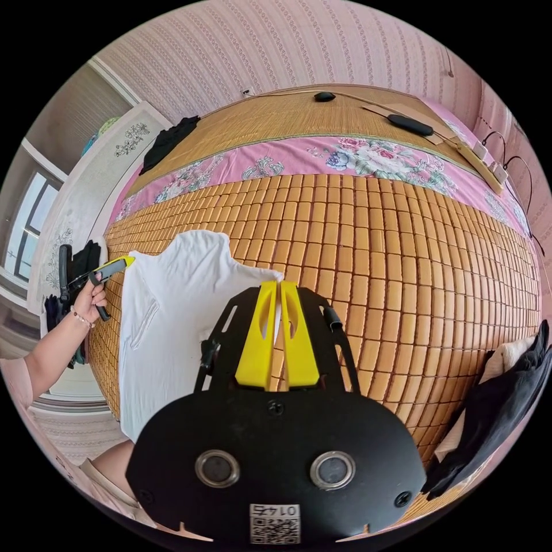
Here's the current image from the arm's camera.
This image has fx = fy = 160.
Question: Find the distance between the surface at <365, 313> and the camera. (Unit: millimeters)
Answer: Approximately 187 mm

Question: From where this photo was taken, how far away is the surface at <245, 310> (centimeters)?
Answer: Approximately 9 cm

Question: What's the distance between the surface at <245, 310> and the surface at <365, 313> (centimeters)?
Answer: Approximately 17 cm

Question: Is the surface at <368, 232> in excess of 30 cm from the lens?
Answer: No

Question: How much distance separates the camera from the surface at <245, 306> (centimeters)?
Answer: Approximately 9 cm

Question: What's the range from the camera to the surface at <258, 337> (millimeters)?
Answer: Approximately 74 mm

